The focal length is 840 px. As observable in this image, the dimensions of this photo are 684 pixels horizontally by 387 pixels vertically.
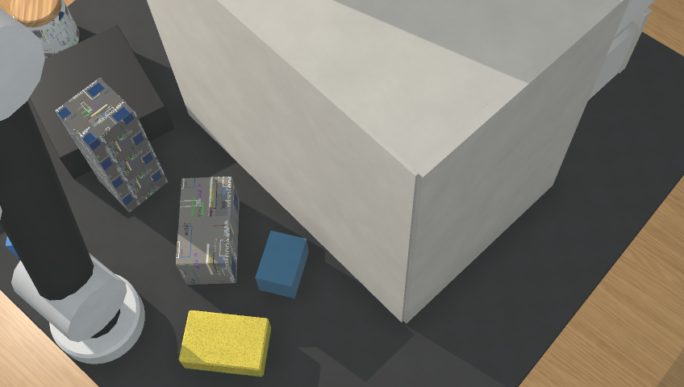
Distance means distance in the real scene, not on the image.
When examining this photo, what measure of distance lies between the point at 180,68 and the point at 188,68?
3.4 centimetres

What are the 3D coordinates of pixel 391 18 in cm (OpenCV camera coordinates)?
(4.8, -16.9, 81.7)

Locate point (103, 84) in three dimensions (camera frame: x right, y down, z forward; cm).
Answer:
(-30.0, -13.8, 106.2)

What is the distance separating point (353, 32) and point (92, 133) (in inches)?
15.47

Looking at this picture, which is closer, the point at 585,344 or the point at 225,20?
the point at 225,20

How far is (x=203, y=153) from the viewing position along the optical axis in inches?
48.54

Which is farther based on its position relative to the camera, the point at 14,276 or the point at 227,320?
the point at 227,320

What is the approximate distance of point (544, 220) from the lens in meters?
1.167

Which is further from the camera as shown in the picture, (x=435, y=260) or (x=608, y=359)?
(x=608, y=359)

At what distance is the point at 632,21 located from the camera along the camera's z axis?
3.325ft

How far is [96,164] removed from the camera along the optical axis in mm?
1099

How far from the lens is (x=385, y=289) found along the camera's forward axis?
1.058 meters

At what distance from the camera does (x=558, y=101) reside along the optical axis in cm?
90.0

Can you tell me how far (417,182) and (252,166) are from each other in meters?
0.461

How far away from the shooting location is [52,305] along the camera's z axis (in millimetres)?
961

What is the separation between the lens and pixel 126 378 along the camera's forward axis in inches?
42.79

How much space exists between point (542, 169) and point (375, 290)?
0.265 m
